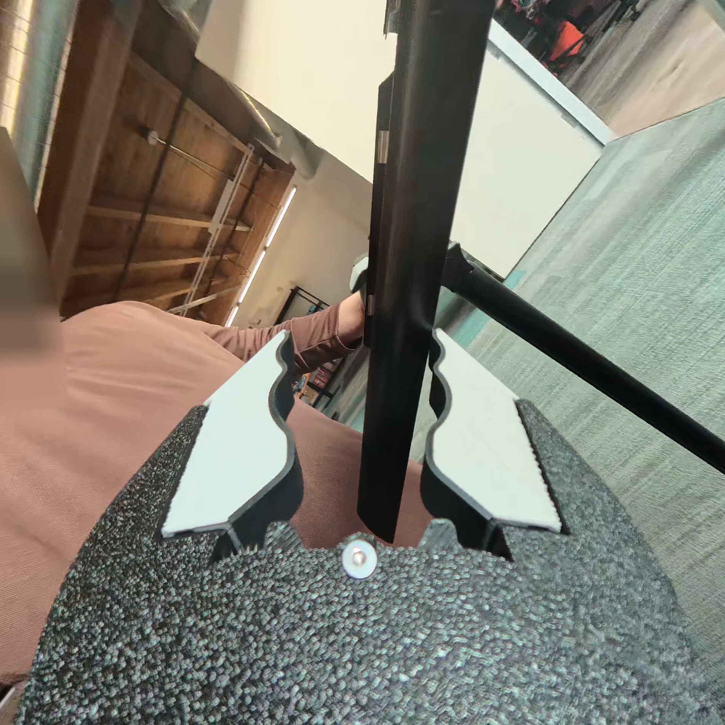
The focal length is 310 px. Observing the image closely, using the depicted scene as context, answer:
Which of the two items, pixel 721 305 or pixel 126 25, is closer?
pixel 721 305

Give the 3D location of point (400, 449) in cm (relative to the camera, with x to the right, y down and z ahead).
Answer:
(1.9, 4.3, 15.3)

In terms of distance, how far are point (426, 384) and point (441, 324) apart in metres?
0.749

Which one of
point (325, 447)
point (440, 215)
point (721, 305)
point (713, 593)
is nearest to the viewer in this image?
point (440, 215)

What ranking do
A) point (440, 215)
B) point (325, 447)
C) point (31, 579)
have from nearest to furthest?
1. point (440, 215)
2. point (31, 579)
3. point (325, 447)

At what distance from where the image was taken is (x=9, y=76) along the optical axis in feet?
4.635

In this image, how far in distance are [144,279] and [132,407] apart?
5.252 m

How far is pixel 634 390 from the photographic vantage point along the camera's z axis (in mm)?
252

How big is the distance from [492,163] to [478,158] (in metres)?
0.098

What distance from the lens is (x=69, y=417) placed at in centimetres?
29.5

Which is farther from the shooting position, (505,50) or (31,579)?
(505,50)

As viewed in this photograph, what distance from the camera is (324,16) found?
1.703m

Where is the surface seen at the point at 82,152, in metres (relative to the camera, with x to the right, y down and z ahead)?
(-1.864, -1.400, 2.050)

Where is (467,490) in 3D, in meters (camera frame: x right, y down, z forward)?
(0.023, 0.028, 0.067)

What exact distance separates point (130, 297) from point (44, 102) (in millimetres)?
3086

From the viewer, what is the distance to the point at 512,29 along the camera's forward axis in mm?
3376

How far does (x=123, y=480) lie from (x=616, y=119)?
308.1cm

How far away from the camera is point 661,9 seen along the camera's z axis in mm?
2229

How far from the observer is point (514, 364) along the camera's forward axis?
1676 millimetres

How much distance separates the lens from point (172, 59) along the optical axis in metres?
2.809

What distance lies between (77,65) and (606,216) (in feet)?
10.410

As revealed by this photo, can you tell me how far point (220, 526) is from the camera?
6.0cm

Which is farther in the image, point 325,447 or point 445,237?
point 325,447
